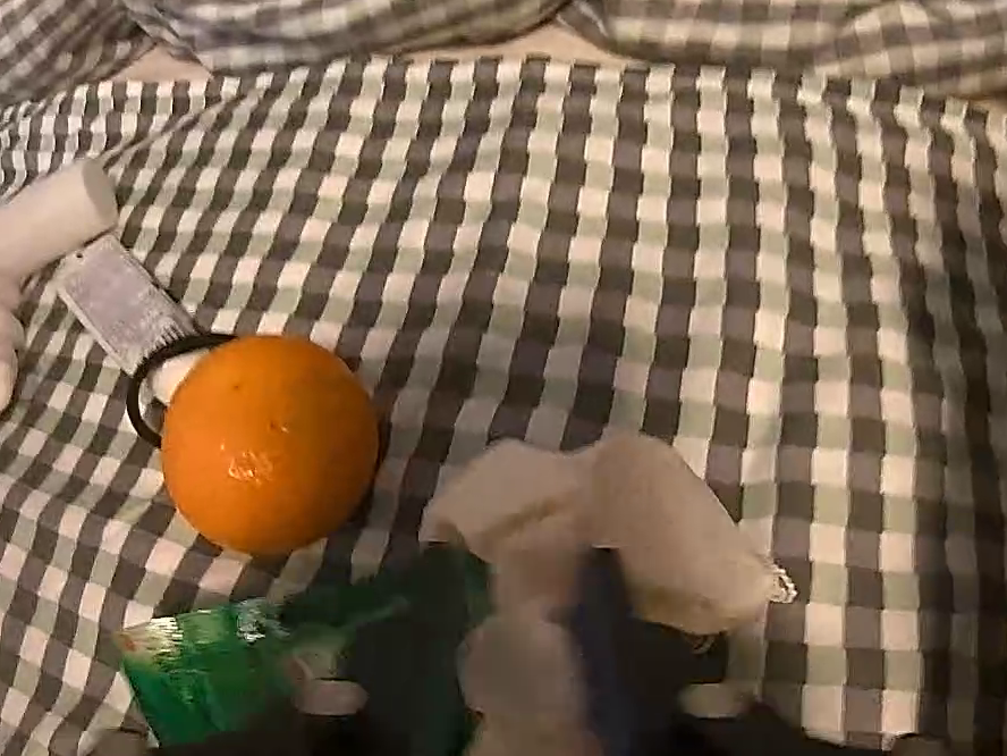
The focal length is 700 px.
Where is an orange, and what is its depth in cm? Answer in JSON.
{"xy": [270, 435], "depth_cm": 15.2}
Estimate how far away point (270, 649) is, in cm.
13.4
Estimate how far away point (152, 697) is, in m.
0.12
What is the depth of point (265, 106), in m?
0.27
